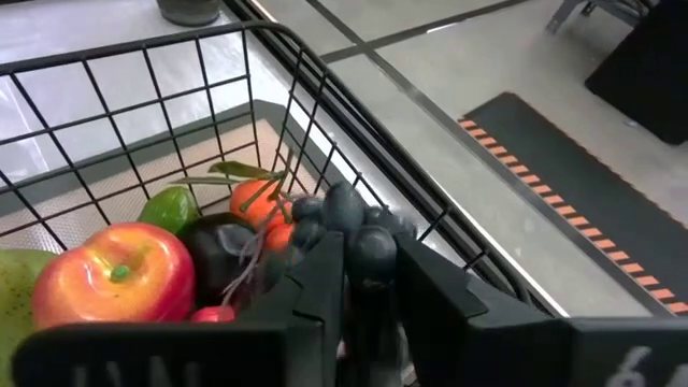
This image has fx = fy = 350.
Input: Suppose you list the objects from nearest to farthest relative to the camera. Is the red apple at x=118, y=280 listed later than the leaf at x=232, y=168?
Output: no
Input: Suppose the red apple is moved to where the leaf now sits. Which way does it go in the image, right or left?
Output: right
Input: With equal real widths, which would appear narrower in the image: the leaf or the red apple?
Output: the leaf
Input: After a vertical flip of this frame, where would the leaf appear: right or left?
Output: left
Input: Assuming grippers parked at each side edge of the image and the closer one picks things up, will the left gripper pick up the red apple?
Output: yes
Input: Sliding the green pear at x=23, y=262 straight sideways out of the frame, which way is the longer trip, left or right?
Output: right
